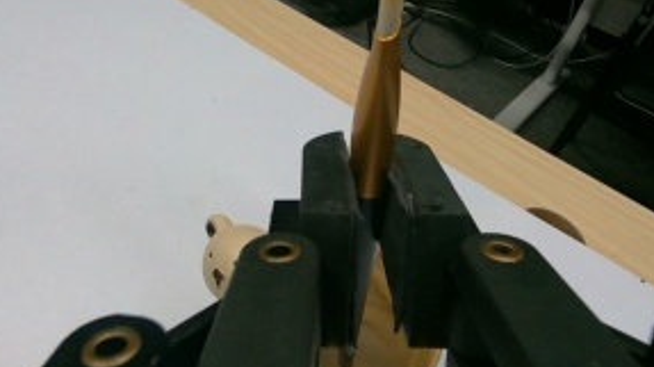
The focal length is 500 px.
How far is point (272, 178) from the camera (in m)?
0.312
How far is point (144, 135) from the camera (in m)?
0.324
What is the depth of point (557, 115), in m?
1.538
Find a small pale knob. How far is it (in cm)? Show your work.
Pixel: (217, 251)
Opposite edges: (203, 277), (238, 223)
Span in the image = sqrt((238 - 203)^2 + (277 - 223)^2) = 64 px
Real span: about 2.0 cm
Depth = focal length * real span / span in the image = 500 * 2.0 / 64 = 15.6 cm
